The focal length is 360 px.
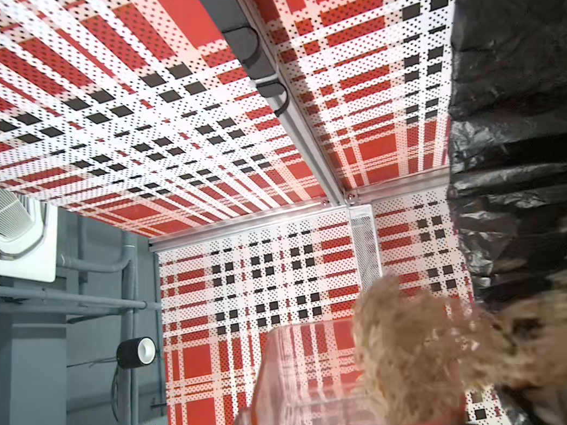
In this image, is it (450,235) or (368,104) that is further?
(450,235)

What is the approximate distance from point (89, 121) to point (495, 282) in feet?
1.723

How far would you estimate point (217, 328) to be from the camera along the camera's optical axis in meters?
0.914

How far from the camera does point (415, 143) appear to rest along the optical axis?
2.307 ft

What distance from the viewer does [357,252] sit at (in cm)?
81.0

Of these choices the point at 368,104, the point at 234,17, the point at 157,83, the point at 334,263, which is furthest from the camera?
the point at 334,263

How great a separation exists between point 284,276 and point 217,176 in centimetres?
29.1

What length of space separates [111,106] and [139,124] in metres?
0.048

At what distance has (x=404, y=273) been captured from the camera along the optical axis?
79.2 centimetres

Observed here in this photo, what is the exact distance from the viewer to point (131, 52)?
0.443 metres

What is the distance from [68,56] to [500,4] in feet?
1.411

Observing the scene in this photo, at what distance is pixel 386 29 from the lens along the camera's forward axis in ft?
1.479

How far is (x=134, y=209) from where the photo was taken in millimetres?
817

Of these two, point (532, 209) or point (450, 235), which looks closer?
point (532, 209)

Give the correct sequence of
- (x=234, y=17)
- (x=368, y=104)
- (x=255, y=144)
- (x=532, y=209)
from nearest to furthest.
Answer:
1. (x=532, y=209)
2. (x=234, y=17)
3. (x=368, y=104)
4. (x=255, y=144)

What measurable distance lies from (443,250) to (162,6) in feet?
2.172

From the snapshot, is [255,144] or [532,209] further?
[255,144]

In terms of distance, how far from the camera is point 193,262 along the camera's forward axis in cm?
98.3

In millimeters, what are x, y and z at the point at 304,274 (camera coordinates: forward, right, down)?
(875, 57, 142)

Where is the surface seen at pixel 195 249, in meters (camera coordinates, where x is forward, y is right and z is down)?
(0.991, -0.216, 0.094)

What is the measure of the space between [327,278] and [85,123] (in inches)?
21.11

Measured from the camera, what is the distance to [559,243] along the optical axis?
20.2 cm

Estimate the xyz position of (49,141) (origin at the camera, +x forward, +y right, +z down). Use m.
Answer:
(0.573, -0.308, -0.085)
